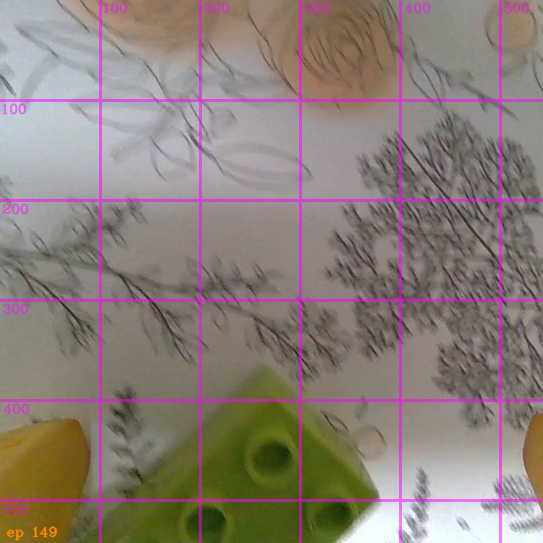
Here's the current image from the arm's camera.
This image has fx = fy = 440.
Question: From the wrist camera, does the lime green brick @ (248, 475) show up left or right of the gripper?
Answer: Should be left.

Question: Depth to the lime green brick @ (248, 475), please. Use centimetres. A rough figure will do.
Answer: The lime green brick @ (248, 475) sits about 8 centimetres away.

